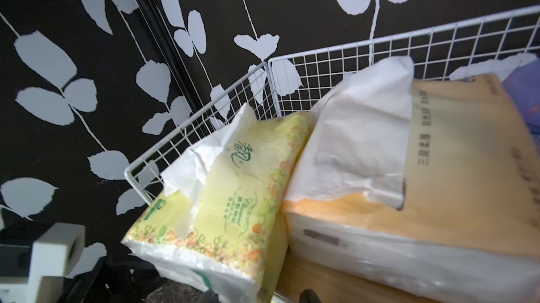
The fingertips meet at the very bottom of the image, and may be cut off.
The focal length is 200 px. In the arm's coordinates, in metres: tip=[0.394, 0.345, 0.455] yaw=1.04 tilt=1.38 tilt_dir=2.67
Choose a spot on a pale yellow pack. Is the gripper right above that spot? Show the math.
Pale yellow pack: at (235, 208)
Going straight down, the gripper lands at: (257, 297)
Gap right in the image ≈ -0.003 m
Gap up in the image ≈ 0.028 m
Image right, in the arm's axes = (cos(yaw), sin(yaw)) = (cos(1.04), sin(1.04)) = (0.506, 0.862)
Image up, in the arm's axes = (-sin(yaw), cos(yaw)) = (-0.862, 0.506)
Move = gap right × image right + gap up × image up = -0.003 × (0.506, 0.862) + 0.028 × (-0.862, 0.506) = (-0.026, 0.012) m
Target = tip + move = (0.394, 0.345) + (-0.026, 0.012) = (0.368, 0.357) m
Length of the move = √((-0.026)² + 0.012²) = 0.029 m
Lined up (within 0.02 m)? 0.029 ≥ 0.02, so no
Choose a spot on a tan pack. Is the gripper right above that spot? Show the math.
Tan pack: at (438, 171)
Going straight down, the gripper lands at: (257, 297)
Gap right in the image ≈ 0.088 m
Gap up in the image ≈ 0.028 m
Image right, in the arm's axes = (cos(yaw), sin(yaw)) = (cos(1.04), sin(1.04)) = (0.506, 0.862)
Image up, in the arm's axes = (-sin(yaw), cos(yaw)) = (-0.862, 0.506)
Move = gap right × image right + gap up × image up = 0.088 × (0.506, 0.862) + 0.028 × (-0.862, 0.506) = (0.020, 0.090) m
Target = tip + move = (0.394, 0.345) + (0.020, 0.090) = (0.414, 0.435) m
Length of the move = √(0.020² + 0.090²) = 0.092 m
Lined up (within 0.02 m)? 0.092 ≥ 0.02, so no
